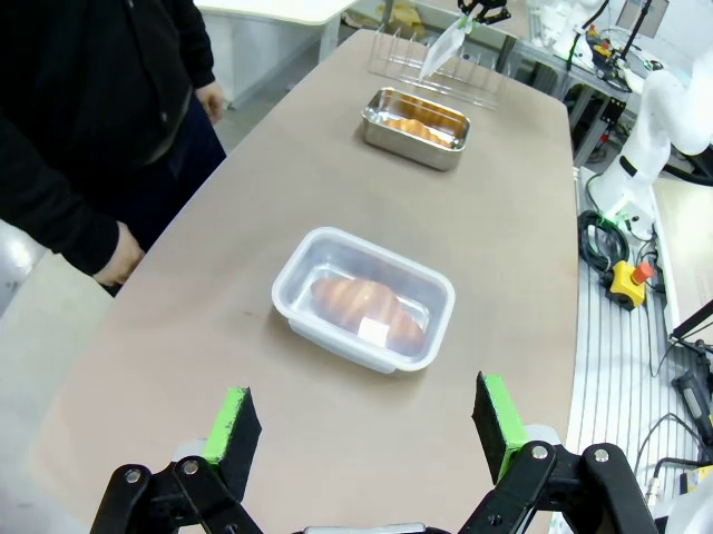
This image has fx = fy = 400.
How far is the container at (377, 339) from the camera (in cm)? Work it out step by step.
True size ≈ 19.7 cm
Edge pixels: (284, 267), (442, 338)
Size in the image = √((442 − 284)² + (338 − 267)²) = 173 px
Distance from the camera = focal length × true size / size in the image = 400 × 19.7 / 173 = 45.5 cm
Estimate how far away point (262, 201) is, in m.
0.58
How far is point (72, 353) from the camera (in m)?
1.25
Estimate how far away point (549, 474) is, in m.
0.09
